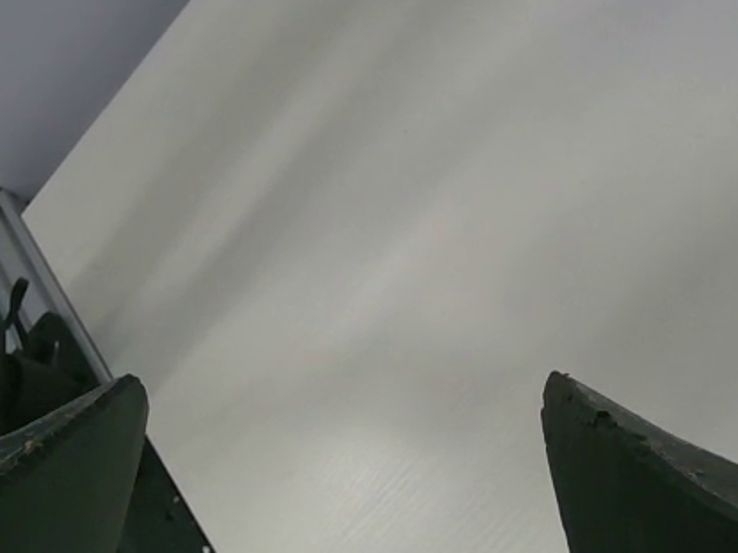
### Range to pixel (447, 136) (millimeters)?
That's 455 millimeters.

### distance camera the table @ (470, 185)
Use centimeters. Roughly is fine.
The depth is 43 centimeters.

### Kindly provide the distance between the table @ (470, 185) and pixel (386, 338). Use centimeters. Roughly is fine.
About 11 centimeters apart.

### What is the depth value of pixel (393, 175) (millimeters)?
Pixel (393, 175) sits about 465 millimeters away.

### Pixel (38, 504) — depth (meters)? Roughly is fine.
Around 0.10 meters.

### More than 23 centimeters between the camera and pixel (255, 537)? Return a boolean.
True

